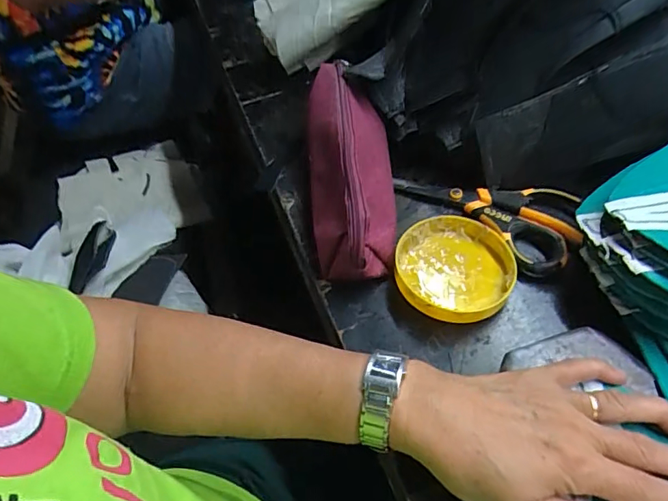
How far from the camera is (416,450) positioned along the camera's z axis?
266 millimetres

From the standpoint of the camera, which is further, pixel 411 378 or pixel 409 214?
pixel 409 214

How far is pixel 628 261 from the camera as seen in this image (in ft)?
1.013

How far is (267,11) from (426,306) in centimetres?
58.5

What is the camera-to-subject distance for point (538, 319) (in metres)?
0.366

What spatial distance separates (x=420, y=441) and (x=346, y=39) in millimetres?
439

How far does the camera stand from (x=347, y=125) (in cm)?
40.8

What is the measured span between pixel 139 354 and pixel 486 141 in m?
0.308

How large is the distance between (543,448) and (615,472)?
0.041 meters

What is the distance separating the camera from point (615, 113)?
1.220ft

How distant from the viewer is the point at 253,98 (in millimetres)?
590

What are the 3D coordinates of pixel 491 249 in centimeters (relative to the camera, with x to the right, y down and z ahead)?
(13.0, -0.1, 39.6)

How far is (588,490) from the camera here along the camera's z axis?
0.828ft

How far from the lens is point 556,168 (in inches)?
16.00

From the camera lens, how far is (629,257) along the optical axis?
12.21 inches

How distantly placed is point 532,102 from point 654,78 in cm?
8.5

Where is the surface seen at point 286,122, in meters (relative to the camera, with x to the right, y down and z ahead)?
(-0.052, -0.140, 0.531)

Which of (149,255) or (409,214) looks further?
(149,255)

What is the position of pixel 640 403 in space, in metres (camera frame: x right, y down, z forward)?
(0.176, 0.088, 0.274)

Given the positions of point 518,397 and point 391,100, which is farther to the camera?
point 391,100

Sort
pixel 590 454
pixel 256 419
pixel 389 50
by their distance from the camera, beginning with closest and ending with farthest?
pixel 590 454 → pixel 256 419 → pixel 389 50

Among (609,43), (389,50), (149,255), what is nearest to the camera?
(609,43)
